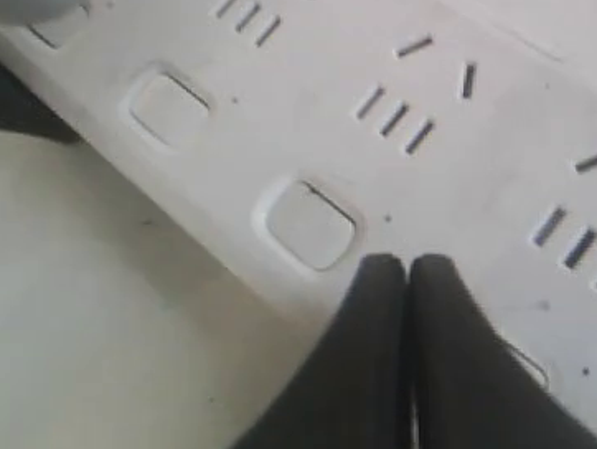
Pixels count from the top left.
**Question:** How much farther forward along the tool axis is the switch at pixel x=310, y=220 than the fingertips in mm? Digits only.
**Answer:** 24

**Question:** lateral offset of the switch at pixel x=310, y=220 from the end effector's fingertips. Use mm.
**Answer:** 13 left

**Question:** In the end effector frame, what up/down move lines me up with the switch at pixel x=310, y=220 in mm?
**Answer:** 7 up

